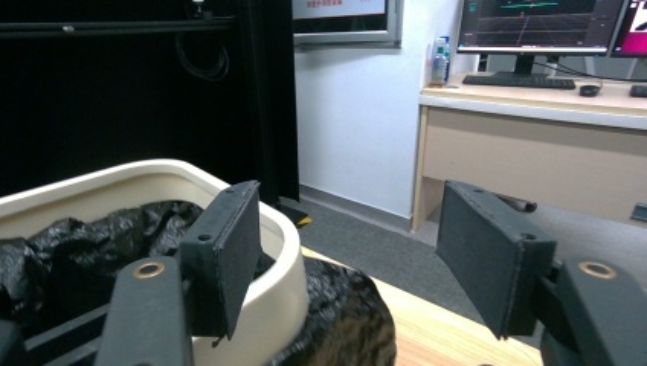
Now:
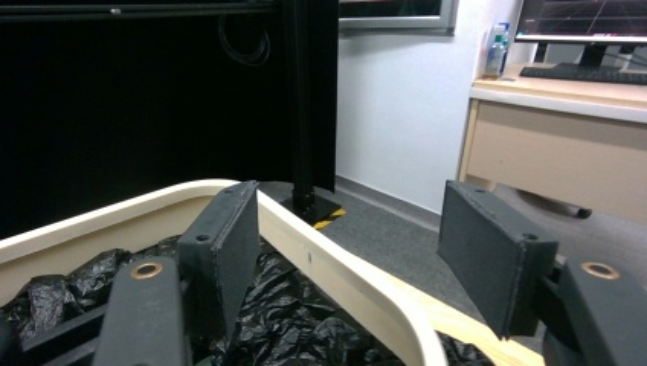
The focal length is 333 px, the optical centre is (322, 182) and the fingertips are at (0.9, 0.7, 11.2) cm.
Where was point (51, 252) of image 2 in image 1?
[12, 218]
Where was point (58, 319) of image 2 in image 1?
[20, 269]
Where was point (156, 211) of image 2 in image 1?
[107, 186]
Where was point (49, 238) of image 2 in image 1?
[9, 207]
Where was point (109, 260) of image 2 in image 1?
[63, 224]
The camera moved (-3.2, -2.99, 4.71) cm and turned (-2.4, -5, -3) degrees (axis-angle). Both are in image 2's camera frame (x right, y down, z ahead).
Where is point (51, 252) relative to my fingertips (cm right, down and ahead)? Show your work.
In image 1: (12, 218)
Lens distortion: small
Without the rotation = (12, 218) rotated by (2.4, 5, 3) degrees = (62, 188)
Shift in y = 188 − 252 = -64 px
Pixels from centre = 188 − 182 = 6 px
Depth = (focal length × move down − pixels from centre × move ahead) / shift = (333 × (-2.99) − 6 × 4.71) / (-64) = (-995.67 − 28.26) / (-64) = -1023.93 / (-64) = 16.0 cm
Right of the camera ≈ -13.2 cm
Down from the camera ≈ 3.4 cm
Offset = (right, down, depth) − fingertips = (-13.2, 3.4, 16.0) − (0.9, 0.7, 11.2) = (-14.1, 2.7, 4.8) cm
Between the fingers? no
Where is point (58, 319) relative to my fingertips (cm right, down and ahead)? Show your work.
In image 1: (20, 269)
Lens distortion: small
Without the rotation = (20, 269) rotated by (2.4, 5, 3) degrees = (68, 235)
Shift in y = 235 − 319 = -84 px
Pixels from centre = 235 − 182 = 53 px
Depth = (focal length × move down − pixels from centre × move ahead) / shift = (333 × (-2.99) − 53 × 4.71) / (-84) = (-995.67 − 249.63) / (-84) = -1245.3 / (-84) = 14.8 cm
Right of the camera = (x − centre x) × depth / focal length = (58 − 322) × 14.8 / 333 = -11.7 cm
Down from the camera = (y − centre y) × depth / focal length = (319 − 182) × 14.8 / 333 = 6.1 cm
Offset = (right, down, depth) − fingertips = (-11.7, 6.1, 14.8) − (0.9, 0.7, 11.2) = (-12.6, 5.4, 3.6) cm
Between the fingers? no
